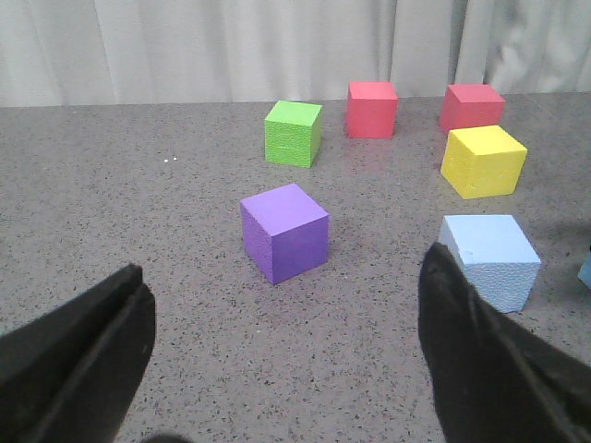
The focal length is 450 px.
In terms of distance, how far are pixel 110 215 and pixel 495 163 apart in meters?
0.424

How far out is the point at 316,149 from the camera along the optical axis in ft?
1.964

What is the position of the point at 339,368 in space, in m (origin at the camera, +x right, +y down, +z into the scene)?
(0.033, 0.127, 0.343)

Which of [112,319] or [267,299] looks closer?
[112,319]

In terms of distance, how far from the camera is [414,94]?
0.756 m

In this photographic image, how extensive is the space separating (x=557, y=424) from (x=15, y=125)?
0.763m

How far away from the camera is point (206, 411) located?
1.036 feet

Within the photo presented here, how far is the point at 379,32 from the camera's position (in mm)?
698

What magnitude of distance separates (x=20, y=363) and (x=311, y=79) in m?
0.706

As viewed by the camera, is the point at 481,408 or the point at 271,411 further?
the point at 271,411

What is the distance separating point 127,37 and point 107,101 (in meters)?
0.113

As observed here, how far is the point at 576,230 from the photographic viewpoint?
1.570 ft

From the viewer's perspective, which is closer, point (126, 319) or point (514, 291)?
point (126, 319)

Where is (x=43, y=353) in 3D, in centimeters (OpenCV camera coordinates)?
(-3.8, 2.3, 6.9)

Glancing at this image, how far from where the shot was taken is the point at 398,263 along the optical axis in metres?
0.436

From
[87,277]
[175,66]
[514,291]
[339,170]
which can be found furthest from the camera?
[175,66]

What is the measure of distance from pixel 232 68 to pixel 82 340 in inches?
26.69

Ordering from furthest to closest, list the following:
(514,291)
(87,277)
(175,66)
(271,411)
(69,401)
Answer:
(175,66)
(87,277)
(514,291)
(271,411)
(69,401)

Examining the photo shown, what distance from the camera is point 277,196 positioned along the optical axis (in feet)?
1.385

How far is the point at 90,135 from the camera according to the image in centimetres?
64.4

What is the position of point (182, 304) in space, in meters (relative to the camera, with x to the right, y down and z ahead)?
(-0.098, 0.089, 0.393)

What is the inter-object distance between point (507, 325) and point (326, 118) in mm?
628

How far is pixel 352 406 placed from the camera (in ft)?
1.048
